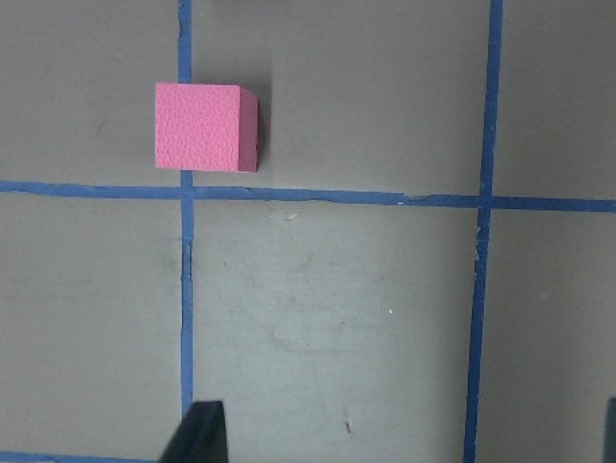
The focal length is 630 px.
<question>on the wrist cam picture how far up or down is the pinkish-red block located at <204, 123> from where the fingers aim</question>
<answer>7.1 centimeters up</answer>
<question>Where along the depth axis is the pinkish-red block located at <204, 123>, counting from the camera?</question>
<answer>about 44.3 centimeters</answer>
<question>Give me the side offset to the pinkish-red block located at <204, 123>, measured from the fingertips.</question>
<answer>13.5 centimeters left</answer>
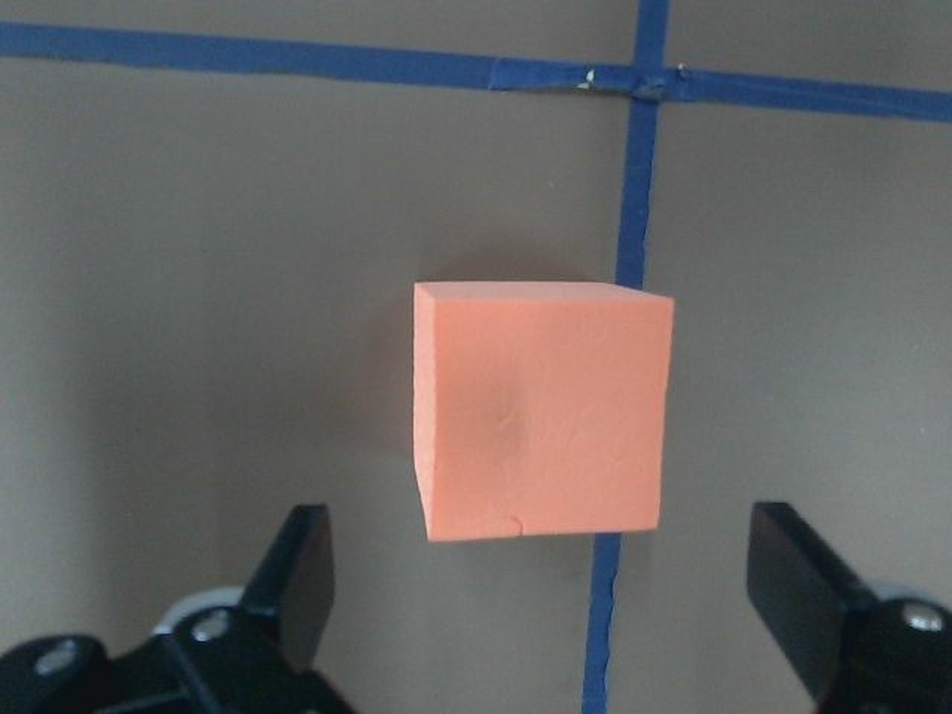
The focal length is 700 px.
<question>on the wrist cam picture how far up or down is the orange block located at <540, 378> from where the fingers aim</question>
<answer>2.9 centimeters up</answer>
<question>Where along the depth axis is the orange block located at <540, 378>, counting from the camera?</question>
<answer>about 17.2 centimeters</answer>
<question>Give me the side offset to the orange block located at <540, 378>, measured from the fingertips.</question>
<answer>0.1 centimeters right</answer>
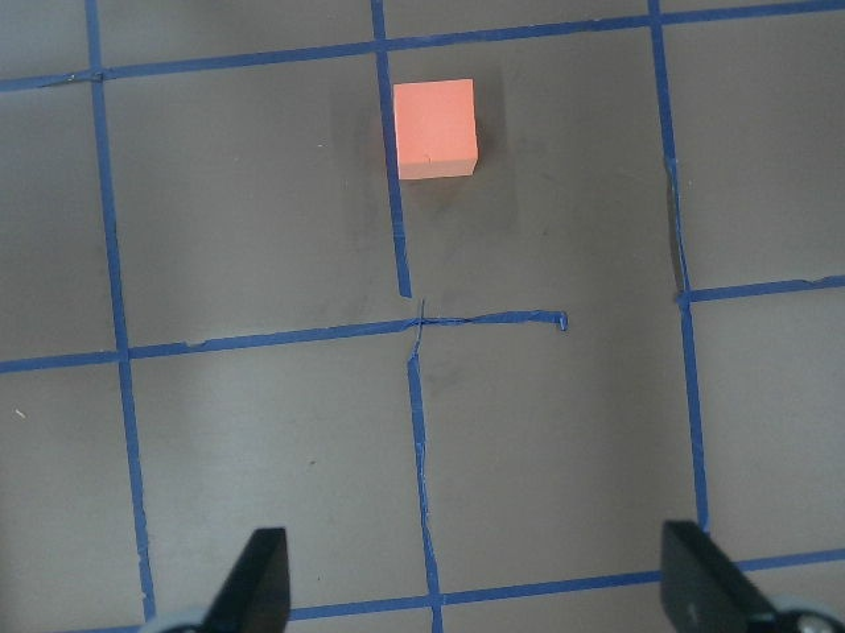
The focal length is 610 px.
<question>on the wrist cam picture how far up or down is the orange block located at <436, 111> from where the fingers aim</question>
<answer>18.2 centimeters up</answer>
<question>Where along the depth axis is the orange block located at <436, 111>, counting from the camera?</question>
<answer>about 46.4 centimeters</answer>
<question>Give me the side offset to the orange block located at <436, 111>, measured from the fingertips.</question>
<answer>0.6 centimeters left</answer>
